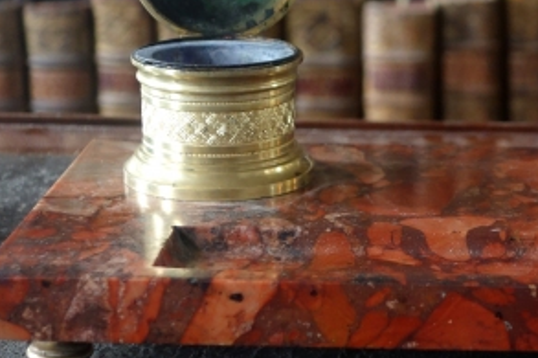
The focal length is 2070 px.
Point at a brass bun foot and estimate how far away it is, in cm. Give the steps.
Location: (59, 357)
Edge pixels: (28, 357), (90, 357)
Apparent size = 90 - 28 = 62 px
True size ~ 1.8 cm
Distance = focal length * true size / apparent size = 2070 * 1.8 / 62 = 60.1 cm
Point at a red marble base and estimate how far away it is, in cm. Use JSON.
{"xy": [500, 265], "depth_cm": 60.7}
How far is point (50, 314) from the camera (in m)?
0.593
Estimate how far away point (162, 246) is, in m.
0.617
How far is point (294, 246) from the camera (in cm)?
62.3
